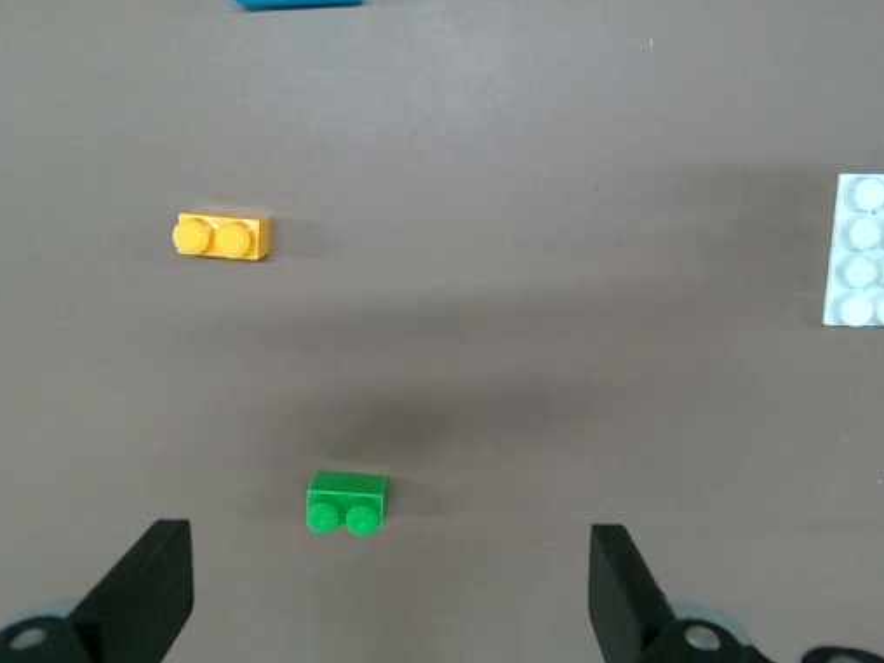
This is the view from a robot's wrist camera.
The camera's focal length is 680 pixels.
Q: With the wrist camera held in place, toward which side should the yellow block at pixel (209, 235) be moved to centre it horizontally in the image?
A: Right
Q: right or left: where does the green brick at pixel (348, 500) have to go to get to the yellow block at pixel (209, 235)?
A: Left
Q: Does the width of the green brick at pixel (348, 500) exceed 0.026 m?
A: Yes
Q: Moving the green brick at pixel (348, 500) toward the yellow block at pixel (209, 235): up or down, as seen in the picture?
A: Up
